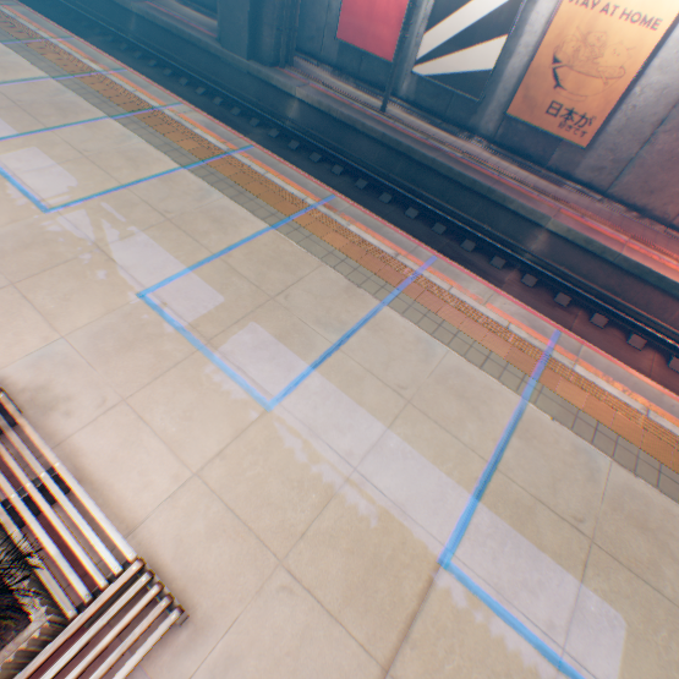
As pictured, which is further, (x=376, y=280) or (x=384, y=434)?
(x=376, y=280)

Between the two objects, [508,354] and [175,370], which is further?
[508,354]

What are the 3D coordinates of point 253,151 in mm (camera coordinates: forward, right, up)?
(10505, -2390, 5233)

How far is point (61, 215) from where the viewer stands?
730 cm

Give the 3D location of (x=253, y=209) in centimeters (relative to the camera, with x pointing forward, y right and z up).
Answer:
(879, -199, 300)

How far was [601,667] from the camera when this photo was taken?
4.75 m

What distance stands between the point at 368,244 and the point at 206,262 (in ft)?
11.9

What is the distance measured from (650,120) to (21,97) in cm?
1727

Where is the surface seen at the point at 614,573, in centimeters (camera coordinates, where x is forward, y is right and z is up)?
(546, 358, -304)

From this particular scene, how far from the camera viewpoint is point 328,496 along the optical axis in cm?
520

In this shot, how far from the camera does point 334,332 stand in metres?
6.98

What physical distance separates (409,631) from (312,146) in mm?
13704

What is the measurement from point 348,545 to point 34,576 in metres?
3.19

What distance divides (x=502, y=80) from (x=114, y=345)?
1402cm

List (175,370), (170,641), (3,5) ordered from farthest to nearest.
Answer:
1. (3,5)
2. (175,370)
3. (170,641)

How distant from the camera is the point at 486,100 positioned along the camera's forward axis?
13.3m

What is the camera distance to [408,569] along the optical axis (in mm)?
4890

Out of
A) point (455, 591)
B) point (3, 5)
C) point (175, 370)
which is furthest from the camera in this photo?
point (3, 5)

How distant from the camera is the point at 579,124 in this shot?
460 inches

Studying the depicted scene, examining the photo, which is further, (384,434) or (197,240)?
(197,240)

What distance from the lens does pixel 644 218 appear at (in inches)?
493

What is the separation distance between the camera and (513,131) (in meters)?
13.3

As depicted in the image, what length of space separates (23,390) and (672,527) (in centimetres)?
936
